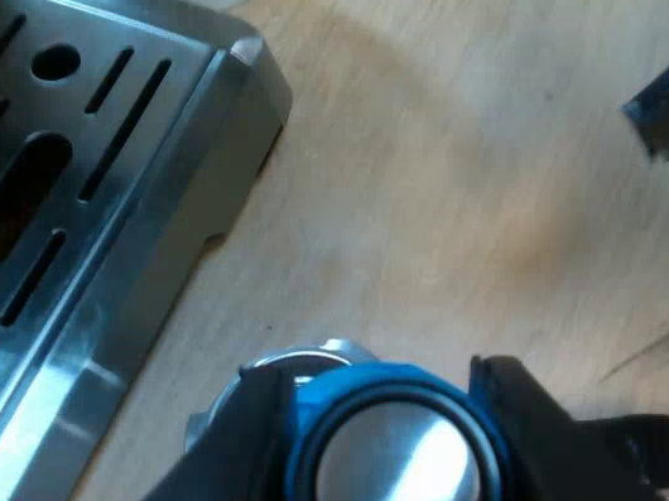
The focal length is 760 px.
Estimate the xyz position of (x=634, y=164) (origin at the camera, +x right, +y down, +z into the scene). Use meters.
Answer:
(0.132, -0.038, 0.335)

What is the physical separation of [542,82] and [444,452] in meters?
0.304

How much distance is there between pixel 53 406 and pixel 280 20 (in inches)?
8.67

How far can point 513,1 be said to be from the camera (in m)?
0.380

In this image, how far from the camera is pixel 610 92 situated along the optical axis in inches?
13.89

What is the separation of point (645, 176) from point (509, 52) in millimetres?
88

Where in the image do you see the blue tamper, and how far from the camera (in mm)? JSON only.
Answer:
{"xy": [390, 472], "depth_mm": 83}

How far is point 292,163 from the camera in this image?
0.340 m

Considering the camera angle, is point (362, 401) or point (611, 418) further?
point (611, 418)

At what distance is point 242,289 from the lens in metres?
0.313

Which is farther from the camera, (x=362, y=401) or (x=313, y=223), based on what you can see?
(x=313, y=223)

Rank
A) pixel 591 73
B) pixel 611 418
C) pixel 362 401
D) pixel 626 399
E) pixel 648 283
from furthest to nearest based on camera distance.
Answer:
pixel 591 73, pixel 648 283, pixel 626 399, pixel 611 418, pixel 362 401

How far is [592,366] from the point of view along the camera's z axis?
0.294 metres

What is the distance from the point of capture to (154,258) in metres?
0.268

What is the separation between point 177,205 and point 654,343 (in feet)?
0.623

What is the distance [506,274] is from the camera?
313 millimetres

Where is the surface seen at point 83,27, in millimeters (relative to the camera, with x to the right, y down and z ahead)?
(-97, -87, 304)

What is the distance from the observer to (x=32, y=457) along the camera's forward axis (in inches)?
9.21
